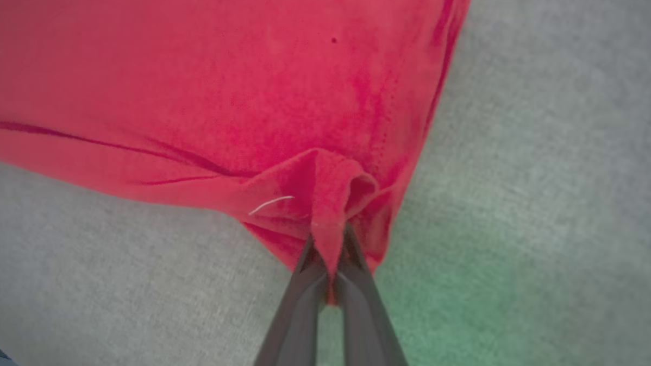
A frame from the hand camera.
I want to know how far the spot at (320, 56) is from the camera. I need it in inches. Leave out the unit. 4.4
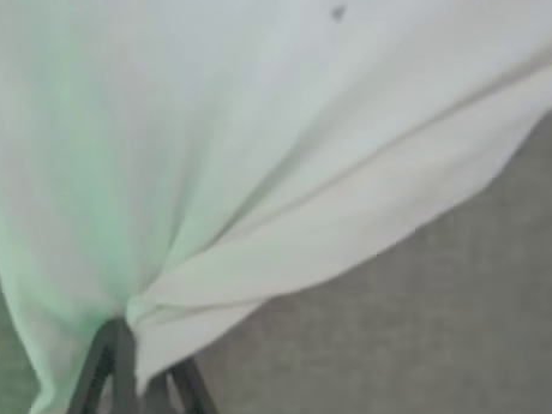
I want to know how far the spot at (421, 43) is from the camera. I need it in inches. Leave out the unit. 4.1
